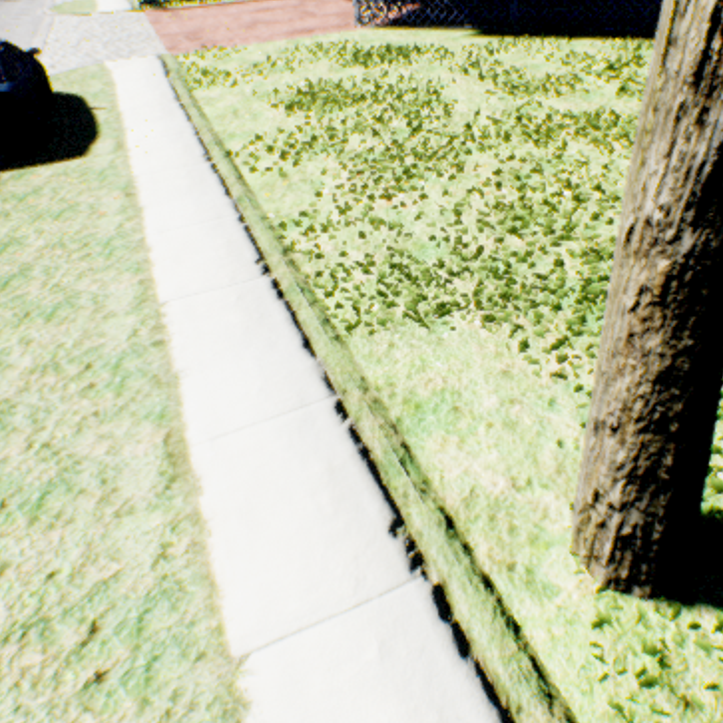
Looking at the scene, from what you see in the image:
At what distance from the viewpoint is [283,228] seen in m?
8.06

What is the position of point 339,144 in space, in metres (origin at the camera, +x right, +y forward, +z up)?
(-0.36, 10.50, 3.71)

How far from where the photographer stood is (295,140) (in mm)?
10681

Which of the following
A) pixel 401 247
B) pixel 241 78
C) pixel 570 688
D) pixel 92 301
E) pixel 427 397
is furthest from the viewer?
pixel 241 78

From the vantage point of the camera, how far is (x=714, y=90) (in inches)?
82.3

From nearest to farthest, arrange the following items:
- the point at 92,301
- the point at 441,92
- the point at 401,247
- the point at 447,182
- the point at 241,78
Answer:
the point at 92,301 → the point at 401,247 → the point at 447,182 → the point at 441,92 → the point at 241,78

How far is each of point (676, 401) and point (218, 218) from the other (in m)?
6.72

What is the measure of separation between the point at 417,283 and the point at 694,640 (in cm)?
414

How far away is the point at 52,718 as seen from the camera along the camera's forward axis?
3.70m

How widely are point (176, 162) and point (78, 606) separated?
25.3ft

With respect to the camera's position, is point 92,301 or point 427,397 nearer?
point 427,397

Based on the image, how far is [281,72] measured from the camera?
1476 cm

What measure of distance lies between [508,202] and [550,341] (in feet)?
9.33

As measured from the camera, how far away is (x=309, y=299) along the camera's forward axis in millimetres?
6617

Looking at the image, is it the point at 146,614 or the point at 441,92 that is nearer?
the point at 146,614

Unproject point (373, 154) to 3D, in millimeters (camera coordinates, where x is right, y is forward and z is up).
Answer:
(203, 9978, 3371)

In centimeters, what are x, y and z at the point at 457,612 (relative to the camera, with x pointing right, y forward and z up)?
(56, 381, -140)

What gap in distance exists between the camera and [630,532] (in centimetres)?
355

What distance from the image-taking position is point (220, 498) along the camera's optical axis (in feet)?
15.4

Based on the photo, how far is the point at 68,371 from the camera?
605 centimetres

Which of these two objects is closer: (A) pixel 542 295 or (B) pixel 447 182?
(A) pixel 542 295

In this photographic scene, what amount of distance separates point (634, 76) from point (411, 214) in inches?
300

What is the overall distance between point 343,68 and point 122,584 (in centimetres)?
1364
